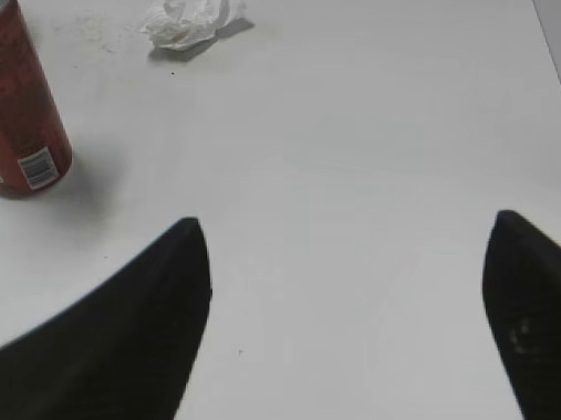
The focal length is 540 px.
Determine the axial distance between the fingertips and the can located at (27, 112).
about 19.6 cm
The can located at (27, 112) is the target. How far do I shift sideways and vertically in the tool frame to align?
left 18.0 cm / down 3.7 cm
